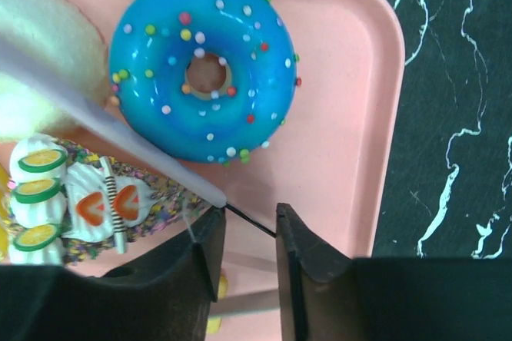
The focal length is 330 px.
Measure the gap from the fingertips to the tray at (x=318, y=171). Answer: 41 millimetres
